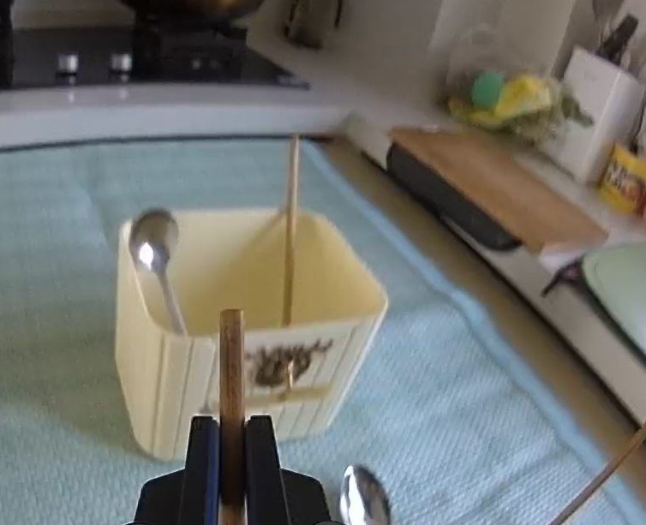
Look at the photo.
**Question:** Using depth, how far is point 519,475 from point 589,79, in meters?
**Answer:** It comes to 0.818 m.

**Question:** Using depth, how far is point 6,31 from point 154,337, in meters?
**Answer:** It comes to 0.785 m.

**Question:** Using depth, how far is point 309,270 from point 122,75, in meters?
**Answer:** It comes to 0.553 m.

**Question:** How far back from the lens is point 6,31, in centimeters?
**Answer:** The camera is 74.0 cm from point 6,31.

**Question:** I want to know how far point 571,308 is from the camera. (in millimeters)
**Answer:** Roughly 574 mm.

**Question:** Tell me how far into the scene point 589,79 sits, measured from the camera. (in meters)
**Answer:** Roughly 0.915 m from the viewpoint.

